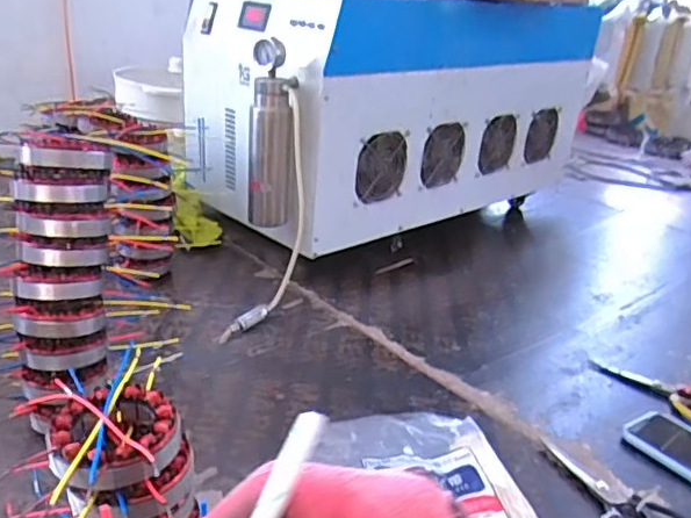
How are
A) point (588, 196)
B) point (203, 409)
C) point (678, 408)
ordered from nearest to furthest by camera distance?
point (203, 409) < point (678, 408) < point (588, 196)

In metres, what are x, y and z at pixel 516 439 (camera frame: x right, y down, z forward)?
(0.184, 0.195, 0.712)

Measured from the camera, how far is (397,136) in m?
1.047

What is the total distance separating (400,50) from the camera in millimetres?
1146

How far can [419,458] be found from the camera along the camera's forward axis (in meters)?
0.649

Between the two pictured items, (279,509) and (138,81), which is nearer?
(279,509)

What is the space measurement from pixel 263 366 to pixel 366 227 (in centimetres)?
34.7

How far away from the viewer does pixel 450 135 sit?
1139 millimetres

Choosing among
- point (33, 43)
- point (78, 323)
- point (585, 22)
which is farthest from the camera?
point (33, 43)

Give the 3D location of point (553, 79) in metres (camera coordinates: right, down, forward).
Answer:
(0.400, -0.346, 1.285)

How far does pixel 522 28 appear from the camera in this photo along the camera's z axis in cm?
112.5

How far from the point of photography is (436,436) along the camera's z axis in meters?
0.690

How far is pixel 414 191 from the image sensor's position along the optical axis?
1.117 meters

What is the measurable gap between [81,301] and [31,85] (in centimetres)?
101.4

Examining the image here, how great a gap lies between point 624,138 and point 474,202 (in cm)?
114.2

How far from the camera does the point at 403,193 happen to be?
3.595 feet

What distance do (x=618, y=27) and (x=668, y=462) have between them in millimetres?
2355

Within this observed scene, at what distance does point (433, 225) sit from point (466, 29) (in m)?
0.343

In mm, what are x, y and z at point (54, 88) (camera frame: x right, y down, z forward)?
(-671, -392, 1476)

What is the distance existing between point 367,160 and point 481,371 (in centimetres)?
37.0

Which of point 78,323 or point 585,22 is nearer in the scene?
point 78,323

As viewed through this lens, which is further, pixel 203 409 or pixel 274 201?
pixel 274 201

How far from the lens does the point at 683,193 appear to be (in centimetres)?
172.0
